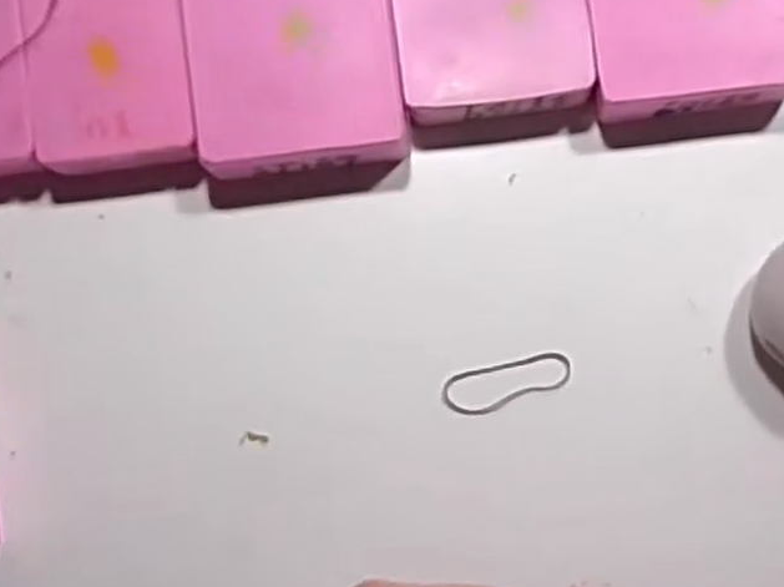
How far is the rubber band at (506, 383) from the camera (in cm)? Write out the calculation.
Edge pixels: (441, 400), (573, 371)
Physical size ≈ 4.0 cm
Size in pixels = √((573 - 441)² + (400 - 371)²) = 135 px
Focal length ≈ 980 px
Depth = focal length × physical size / size in pixels = 980 × 4.0 / 135 = 29.0 cm
